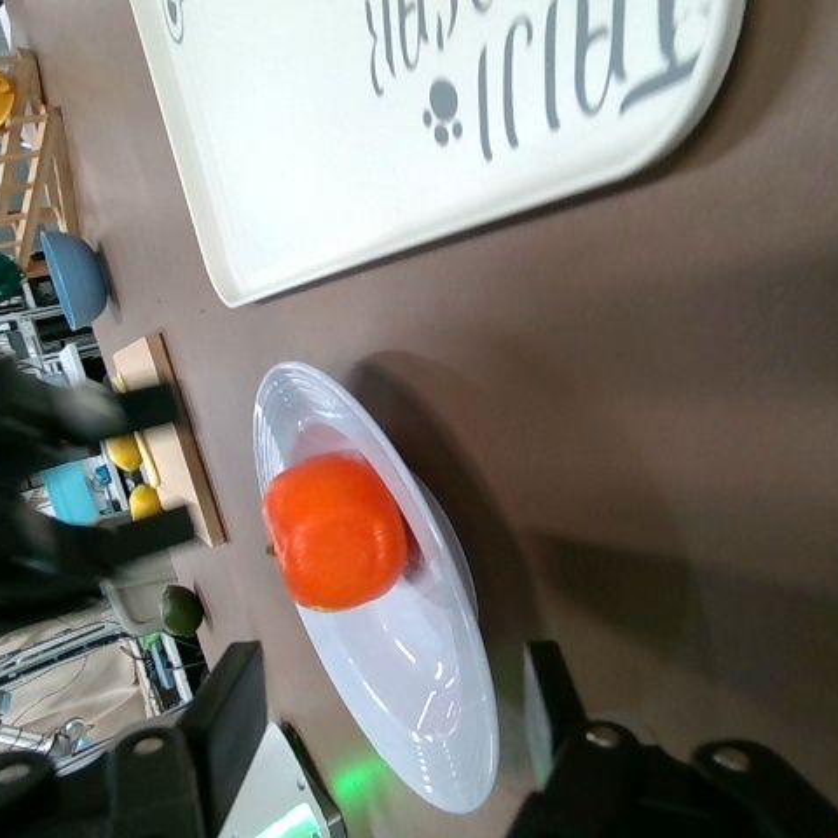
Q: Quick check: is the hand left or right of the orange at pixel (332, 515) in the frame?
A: Right
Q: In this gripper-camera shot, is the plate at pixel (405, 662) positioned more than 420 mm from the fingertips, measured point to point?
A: No
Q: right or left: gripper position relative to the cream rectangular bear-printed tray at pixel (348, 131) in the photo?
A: Right
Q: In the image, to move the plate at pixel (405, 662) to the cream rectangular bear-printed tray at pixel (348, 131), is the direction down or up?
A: Up
